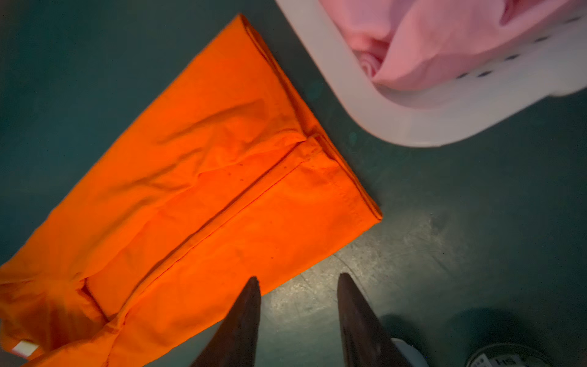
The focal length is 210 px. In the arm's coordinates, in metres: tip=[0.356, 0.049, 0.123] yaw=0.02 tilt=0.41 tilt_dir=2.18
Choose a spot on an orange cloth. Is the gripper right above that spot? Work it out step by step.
Orange cloth: pixel (223, 194)
Where the gripper would land: (317, 215)
Error right in the image ≈ -0.100 m
Error up in the image ≈ 0.013 m
Image right, in the arm's axes = (cos(yaw), sin(yaw)) = (cos(0.02), sin(0.02)) = (1.000, 0.020)
Image up, in the arm's axes = (-sin(yaw), cos(yaw)) = (-0.020, 1.000)
Move = error right × image right + error up × image up = -0.100 × (1.000, 0.020) + 0.013 × (-0.020, 1.000) = (-0.100, 0.011) m
Target = tip + move = (0.356, 0.049) + (-0.100, 0.011) = (0.256, 0.060) m
Length of the move = √((-0.100)² + 0.011²) = 0.101 m
Lined up (within 0.02 m)? 0.101 ≥ 0.02, so no
